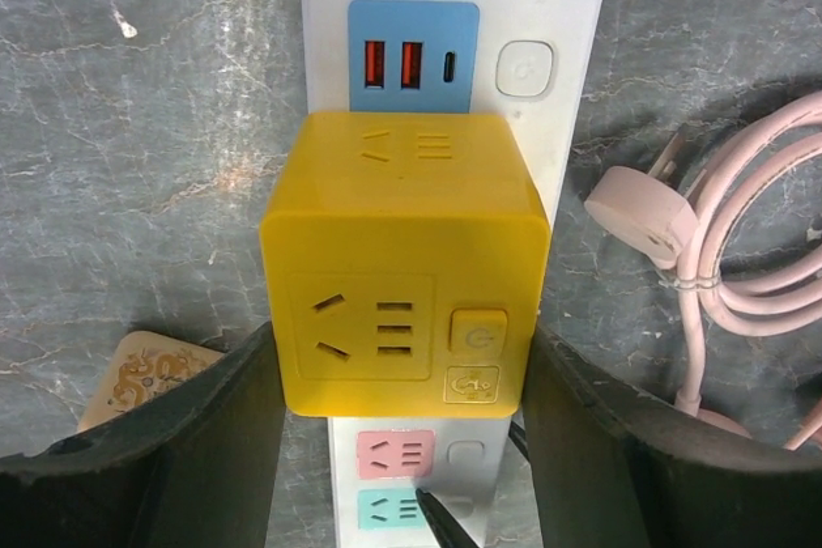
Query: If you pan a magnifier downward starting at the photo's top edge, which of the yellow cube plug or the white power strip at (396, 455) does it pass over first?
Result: The yellow cube plug
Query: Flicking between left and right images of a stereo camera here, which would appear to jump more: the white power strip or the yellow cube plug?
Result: The yellow cube plug
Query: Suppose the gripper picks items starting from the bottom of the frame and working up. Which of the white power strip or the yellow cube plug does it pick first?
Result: The white power strip
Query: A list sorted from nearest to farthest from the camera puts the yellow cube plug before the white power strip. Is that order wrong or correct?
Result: Correct
